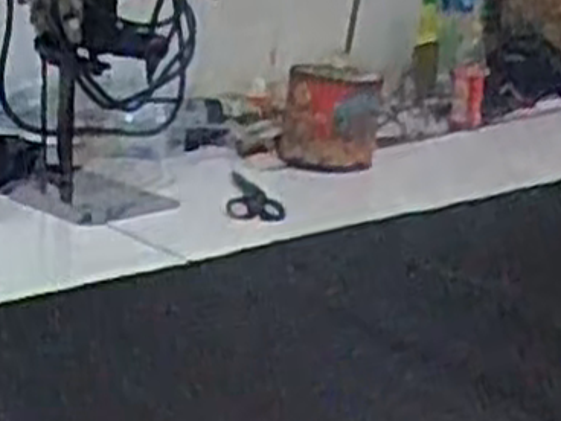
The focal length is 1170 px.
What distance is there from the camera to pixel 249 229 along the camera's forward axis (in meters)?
1.500

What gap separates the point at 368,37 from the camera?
86.33 inches

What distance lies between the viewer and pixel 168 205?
1576 millimetres

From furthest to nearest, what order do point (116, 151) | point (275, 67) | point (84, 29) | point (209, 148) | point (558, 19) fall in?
point (558, 19), point (275, 67), point (209, 148), point (116, 151), point (84, 29)

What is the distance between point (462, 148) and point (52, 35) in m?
0.914

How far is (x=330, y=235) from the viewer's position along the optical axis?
1.510 meters

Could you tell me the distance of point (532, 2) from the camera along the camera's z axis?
2.643 metres

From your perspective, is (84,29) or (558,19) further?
(558,19)

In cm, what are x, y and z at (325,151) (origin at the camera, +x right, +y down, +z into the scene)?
(6.7, -9.0, 181.5)

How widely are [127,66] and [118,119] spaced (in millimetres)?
115

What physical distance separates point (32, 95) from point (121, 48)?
501mm

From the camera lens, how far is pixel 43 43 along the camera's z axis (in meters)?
1.507

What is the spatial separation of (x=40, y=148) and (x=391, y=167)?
0.594 metres

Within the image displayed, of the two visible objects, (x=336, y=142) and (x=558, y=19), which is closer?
(x=336, y=142)

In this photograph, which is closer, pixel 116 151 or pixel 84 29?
pixel 84 29

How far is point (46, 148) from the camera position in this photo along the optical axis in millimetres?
1687

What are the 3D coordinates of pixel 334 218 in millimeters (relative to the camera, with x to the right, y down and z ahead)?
(69, 11, 1566)

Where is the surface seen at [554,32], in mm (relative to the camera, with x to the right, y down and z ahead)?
(574, -378, 2578)

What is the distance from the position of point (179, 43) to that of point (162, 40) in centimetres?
2.8

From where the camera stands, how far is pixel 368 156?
1.915 metres

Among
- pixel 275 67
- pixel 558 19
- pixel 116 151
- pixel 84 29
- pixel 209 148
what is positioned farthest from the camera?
pixel 558 19

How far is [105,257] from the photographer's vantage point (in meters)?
1.540

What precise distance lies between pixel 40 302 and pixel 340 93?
79.5 centimetres
